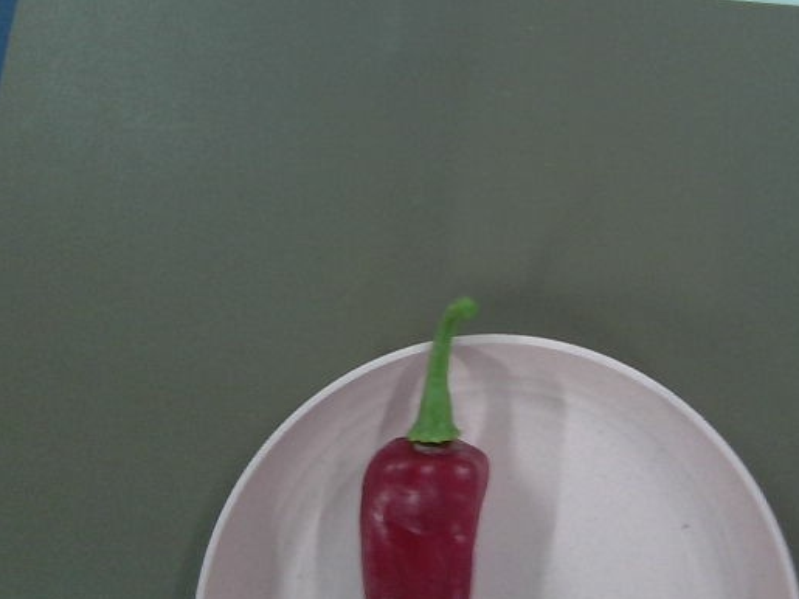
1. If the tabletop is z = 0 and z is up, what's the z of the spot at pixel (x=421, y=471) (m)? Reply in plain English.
It's 0.037 m up.
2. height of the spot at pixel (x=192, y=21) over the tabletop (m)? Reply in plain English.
Its height is 0.000 m.
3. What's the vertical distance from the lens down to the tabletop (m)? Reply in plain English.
The camera is at 0.276 m.
